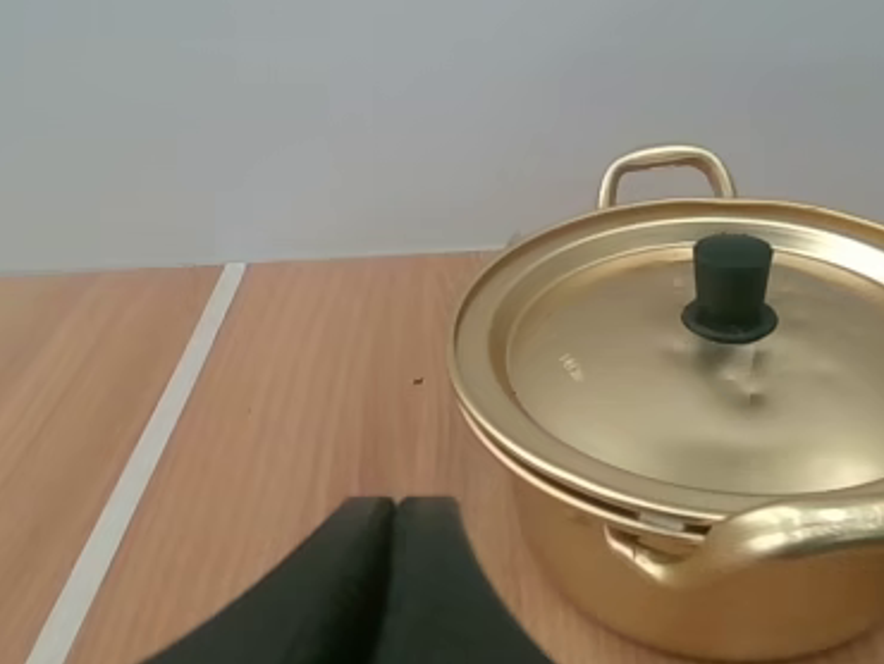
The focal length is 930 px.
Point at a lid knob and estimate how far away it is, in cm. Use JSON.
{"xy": [729, 311], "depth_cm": 26.8}
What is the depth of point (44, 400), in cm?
40.0
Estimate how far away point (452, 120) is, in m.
0.458
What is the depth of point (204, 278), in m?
0.487
